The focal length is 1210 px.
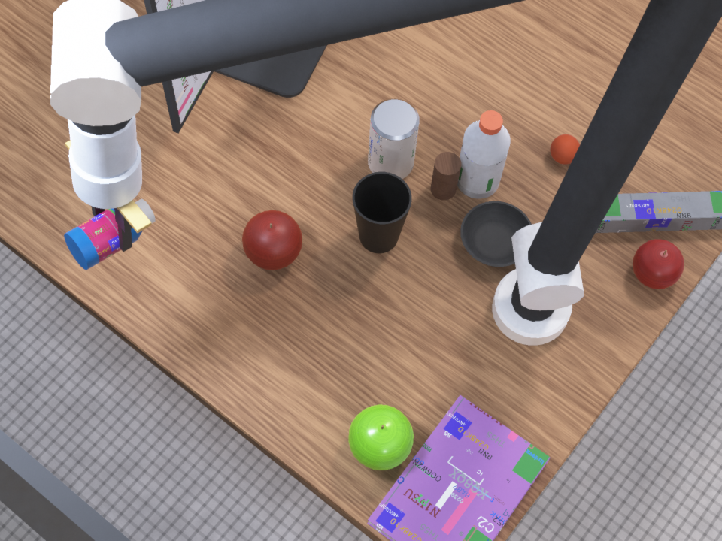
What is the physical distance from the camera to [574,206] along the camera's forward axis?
1.318 meters

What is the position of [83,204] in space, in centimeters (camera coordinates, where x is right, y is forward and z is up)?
(-38.9, 169.3, 9.2)

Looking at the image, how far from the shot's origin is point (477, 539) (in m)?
1.490

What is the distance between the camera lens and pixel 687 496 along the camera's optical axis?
7.996 ft

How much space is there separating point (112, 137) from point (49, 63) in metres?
0.716

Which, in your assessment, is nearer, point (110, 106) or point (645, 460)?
point (110, 106)

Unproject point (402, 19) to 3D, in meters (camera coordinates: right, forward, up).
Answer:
(0.034, 0.992, 0.207)

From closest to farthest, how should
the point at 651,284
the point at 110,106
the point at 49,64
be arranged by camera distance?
the point at 110,106 < the point at 651,284 < the point at 49,64

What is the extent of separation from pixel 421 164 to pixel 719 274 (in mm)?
1162

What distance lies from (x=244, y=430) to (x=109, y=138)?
0.546m

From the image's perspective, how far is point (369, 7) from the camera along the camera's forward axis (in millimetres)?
987

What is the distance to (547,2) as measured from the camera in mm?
1861

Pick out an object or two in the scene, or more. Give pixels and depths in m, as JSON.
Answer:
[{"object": "bottle", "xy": [483, 155], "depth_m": 1.610}, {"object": "can", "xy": [393, 137], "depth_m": 1.612}]

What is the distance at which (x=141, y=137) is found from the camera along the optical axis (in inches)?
68.57

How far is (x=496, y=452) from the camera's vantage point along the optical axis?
1.536 m

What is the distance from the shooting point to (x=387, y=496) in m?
1.509

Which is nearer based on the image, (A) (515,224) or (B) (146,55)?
(B) (146,55)

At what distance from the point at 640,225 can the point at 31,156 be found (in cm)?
86.6
